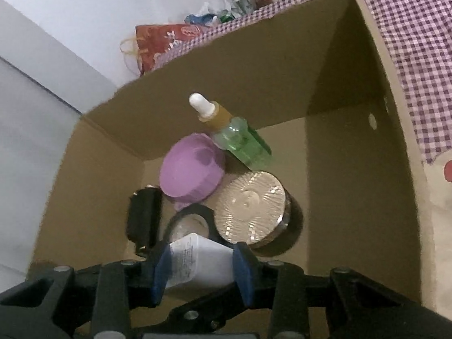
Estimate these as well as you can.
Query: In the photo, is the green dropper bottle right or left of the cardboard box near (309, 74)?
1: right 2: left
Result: 2
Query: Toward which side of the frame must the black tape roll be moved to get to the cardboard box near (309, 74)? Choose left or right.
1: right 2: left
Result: 1
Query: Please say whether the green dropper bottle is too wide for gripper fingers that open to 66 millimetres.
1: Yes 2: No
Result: 2
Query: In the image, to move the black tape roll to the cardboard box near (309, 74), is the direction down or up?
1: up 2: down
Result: 1
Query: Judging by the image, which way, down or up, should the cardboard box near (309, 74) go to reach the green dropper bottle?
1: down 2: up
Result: 1
